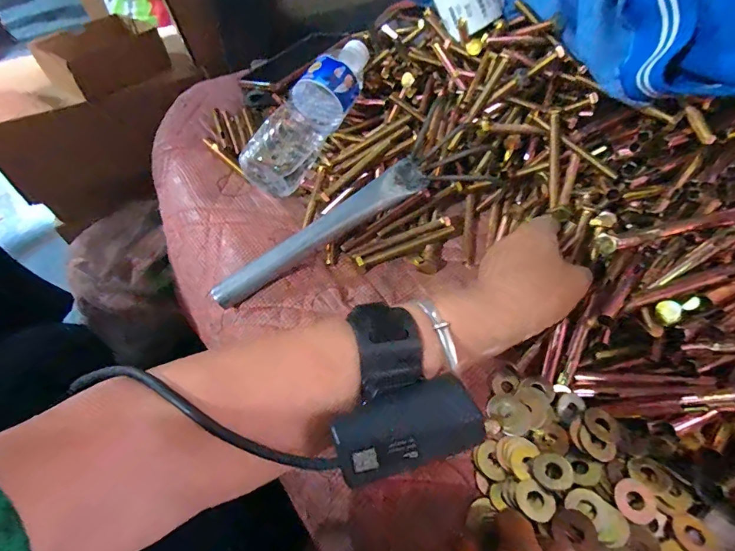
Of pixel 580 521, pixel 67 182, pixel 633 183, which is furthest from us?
pixel 67 182

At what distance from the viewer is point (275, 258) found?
0.351 meters

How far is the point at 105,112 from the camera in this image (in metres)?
0.718

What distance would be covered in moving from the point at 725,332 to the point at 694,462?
0.289ft

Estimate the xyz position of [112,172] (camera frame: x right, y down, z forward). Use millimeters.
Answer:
(-505, -205, 776)

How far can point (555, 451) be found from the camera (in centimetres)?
27.0

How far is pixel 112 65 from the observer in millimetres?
677

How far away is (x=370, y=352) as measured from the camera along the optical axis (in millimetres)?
213

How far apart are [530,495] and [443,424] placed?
11.7 centimetres

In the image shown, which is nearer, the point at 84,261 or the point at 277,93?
the point at 277,93

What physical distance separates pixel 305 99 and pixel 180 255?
22.6 centimetres

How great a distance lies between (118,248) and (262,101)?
0.461m

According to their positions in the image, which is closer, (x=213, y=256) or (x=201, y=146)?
(x=213, y=256)

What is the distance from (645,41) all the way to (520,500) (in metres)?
0.379

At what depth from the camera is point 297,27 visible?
674 millimetres

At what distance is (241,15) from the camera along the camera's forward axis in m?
0.640

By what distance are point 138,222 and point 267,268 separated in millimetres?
546

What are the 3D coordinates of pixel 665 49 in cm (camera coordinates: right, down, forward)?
(24.2, -18.3, 31.7)

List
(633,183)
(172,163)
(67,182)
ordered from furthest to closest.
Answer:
(67,182) → (172,163) → (633,183)

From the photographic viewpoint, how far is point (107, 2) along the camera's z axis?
4.369 feet

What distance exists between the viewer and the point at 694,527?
0.242 m

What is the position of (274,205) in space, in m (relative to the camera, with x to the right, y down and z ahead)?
(-0.099, -0.075, 0.420)

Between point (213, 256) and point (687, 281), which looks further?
point (213, 256)
